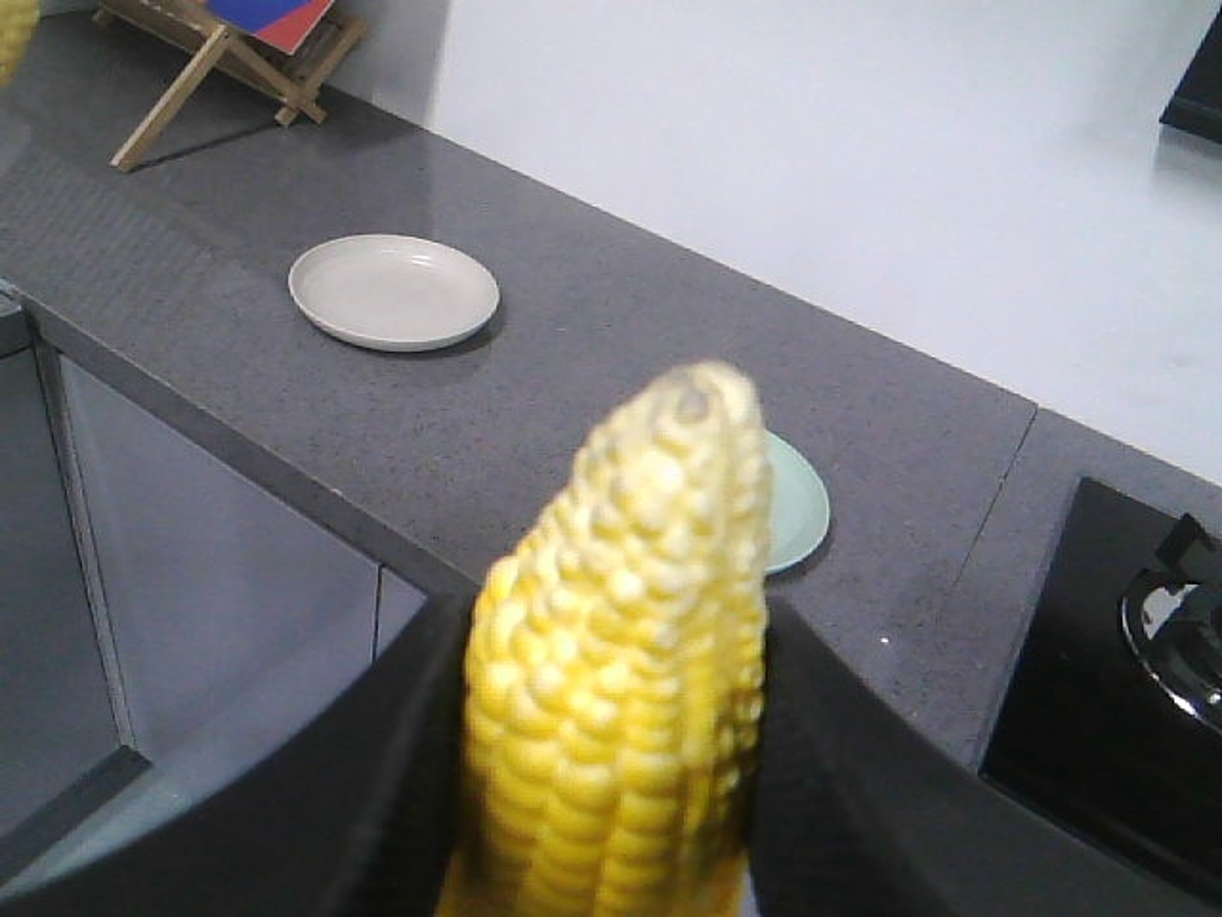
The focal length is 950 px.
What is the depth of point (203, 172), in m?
1.092
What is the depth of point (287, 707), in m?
0.970
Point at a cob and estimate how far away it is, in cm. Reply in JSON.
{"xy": [613, 707], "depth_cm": 9.7}
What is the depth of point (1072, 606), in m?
0.775
